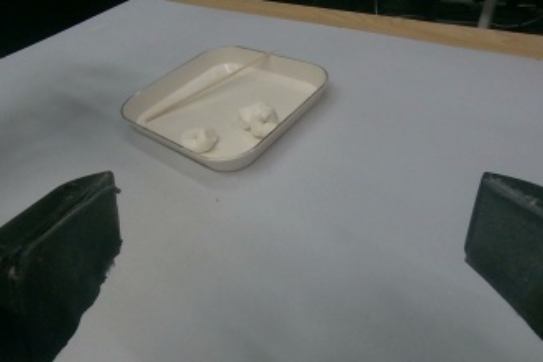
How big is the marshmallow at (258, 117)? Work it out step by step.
Actual span ≈ 2.5 cm
Opposite edges: (247, 129), (269, 107)
Apparent span = √((269 − 247)² + (129 − 107)²) = 31 px
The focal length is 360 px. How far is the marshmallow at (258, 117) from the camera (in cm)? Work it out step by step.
Distance from the camera = focal length × actual span ÷ apparent span = 360 × 2.5 ÷ 31 = 29.0 cm
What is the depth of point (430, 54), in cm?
35.1
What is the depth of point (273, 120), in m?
0.284
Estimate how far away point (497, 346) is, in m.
0.160
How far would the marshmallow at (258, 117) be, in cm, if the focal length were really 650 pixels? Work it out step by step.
Distance from the camera = focal length × actual span ÷ apparent span = 650 × 2.5 ÷ 31 = 52.4 cm
